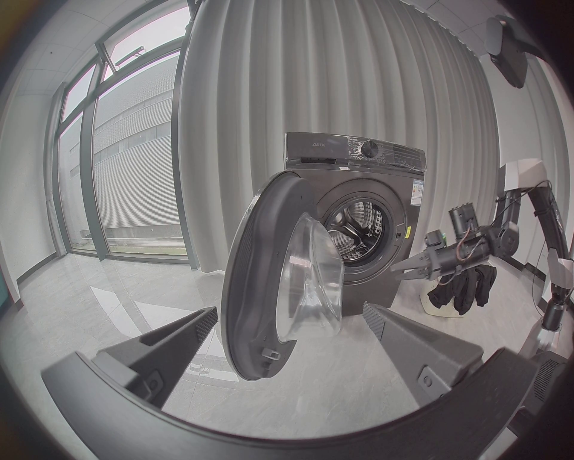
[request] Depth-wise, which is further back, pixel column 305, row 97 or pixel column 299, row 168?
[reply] pixel column 305, row 97
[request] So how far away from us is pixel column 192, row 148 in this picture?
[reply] 82.5 centimeters
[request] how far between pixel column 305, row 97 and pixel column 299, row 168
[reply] 67.4 centimeters
